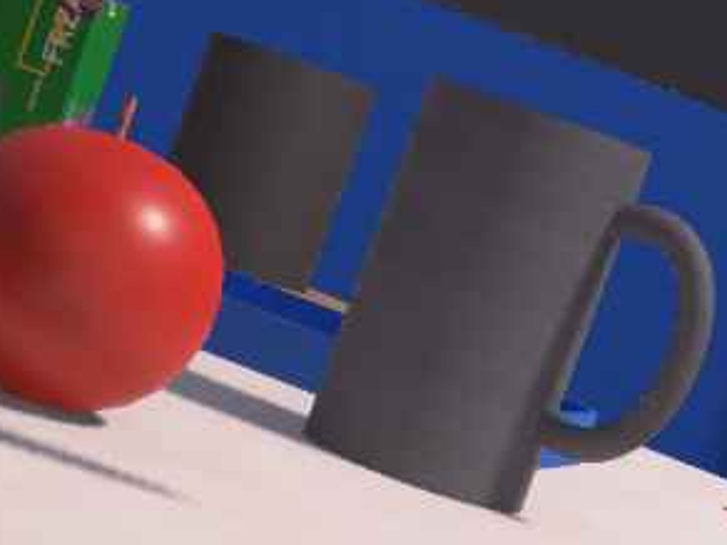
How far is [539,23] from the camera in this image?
20.32 inches

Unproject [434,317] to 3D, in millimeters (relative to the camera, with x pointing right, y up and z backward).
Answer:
(19, -12, -696)

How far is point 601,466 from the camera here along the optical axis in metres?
0.95

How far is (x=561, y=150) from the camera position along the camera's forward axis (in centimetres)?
69.2

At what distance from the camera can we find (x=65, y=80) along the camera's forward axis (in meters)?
0.78

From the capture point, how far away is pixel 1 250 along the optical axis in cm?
57.1

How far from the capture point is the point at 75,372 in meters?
0.58

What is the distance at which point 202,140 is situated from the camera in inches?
49.77

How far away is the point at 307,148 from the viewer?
4.133ft

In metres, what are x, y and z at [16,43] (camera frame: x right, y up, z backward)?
(-0.106, 0.070, -0.778)

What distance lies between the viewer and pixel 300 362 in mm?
843

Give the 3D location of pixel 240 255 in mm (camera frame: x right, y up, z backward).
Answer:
(-61, 9, -1258)
